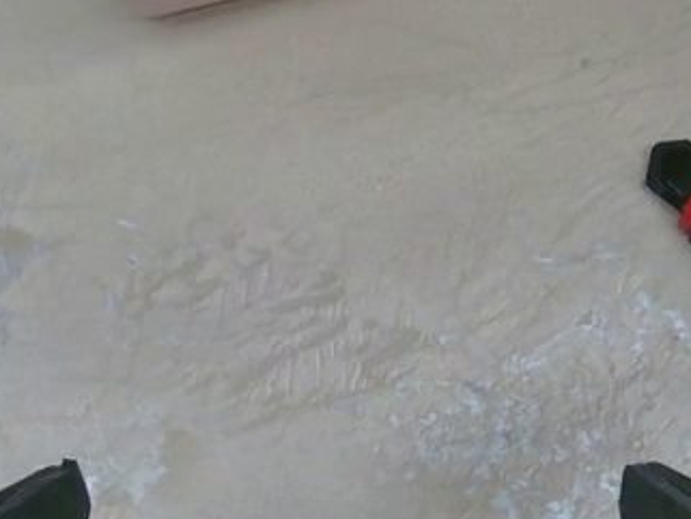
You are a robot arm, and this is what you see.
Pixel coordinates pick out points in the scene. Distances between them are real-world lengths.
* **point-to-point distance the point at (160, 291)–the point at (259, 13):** 10.1 cm
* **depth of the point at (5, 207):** 31.0 cm
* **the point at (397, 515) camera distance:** 26.6 cm
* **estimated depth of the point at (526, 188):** 28.9 cm
